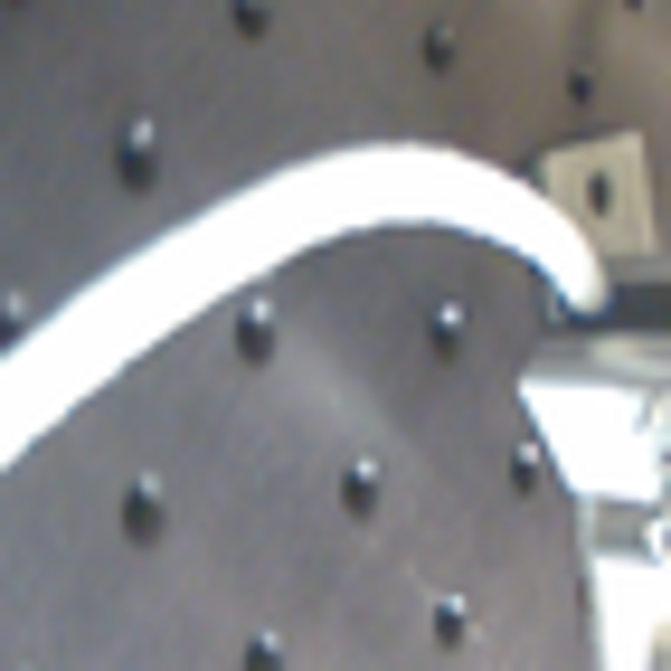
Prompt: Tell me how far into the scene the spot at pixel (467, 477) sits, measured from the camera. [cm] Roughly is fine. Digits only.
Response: 16

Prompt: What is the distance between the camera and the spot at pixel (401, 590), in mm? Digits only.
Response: 151

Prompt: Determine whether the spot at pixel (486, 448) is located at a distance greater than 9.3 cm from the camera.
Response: yes

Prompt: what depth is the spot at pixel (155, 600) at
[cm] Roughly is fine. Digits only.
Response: 13

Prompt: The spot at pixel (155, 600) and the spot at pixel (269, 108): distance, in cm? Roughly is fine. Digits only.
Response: 5

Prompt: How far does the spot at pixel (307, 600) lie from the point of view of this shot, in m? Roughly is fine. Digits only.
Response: 0.14

